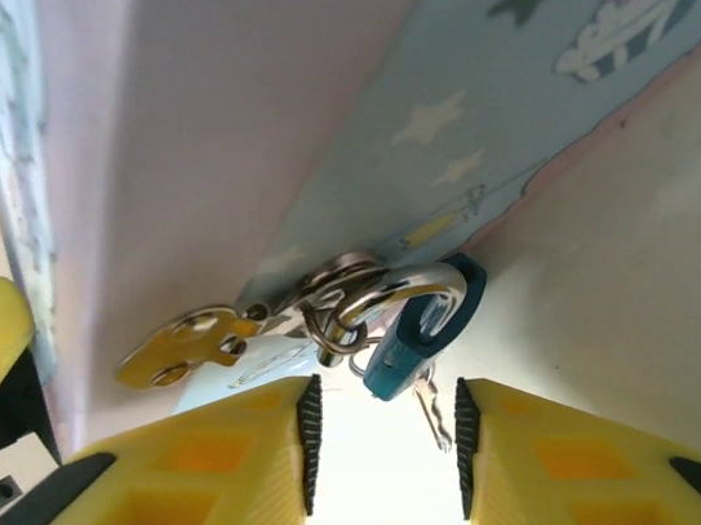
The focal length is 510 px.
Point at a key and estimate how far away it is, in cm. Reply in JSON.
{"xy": [426, 408], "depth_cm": 12.9}
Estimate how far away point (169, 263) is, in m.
0.062
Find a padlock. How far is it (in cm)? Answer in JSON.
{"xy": [408, 337], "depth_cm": 9.5}
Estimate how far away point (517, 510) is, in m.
0.061
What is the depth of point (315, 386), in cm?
9.4
